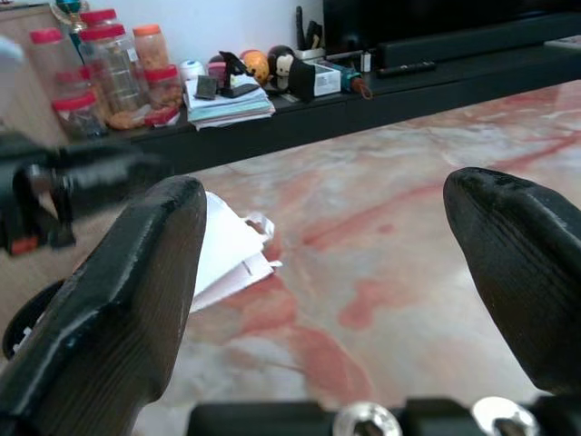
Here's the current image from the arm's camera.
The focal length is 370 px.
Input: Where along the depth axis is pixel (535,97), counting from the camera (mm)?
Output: Around 437 millimeters.
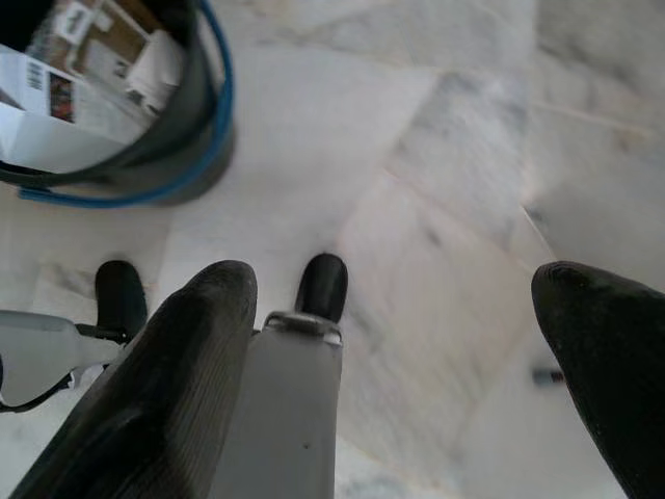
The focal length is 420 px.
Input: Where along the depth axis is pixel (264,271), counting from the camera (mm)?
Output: Around 637 millimeters.
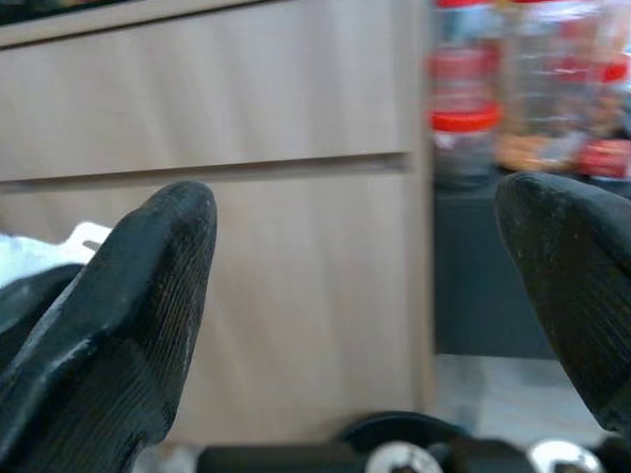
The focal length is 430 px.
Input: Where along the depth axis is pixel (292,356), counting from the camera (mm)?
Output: Around 587 millimeters.
